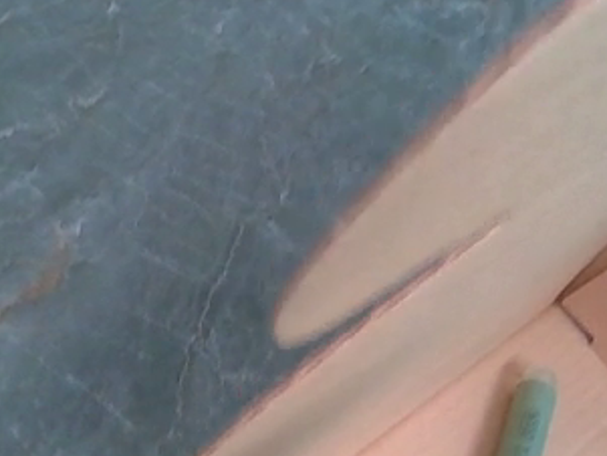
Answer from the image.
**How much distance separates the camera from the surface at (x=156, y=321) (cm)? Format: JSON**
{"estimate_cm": 21.7}

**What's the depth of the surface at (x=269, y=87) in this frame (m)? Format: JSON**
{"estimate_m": 0.282}

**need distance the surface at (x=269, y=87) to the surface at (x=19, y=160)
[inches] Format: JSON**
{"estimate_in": 3.7}

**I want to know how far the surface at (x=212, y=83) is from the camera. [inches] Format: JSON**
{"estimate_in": 10.7}

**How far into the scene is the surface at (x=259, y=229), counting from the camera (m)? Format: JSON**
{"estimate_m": 0.248}

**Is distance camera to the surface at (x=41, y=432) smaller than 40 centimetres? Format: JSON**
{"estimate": true}

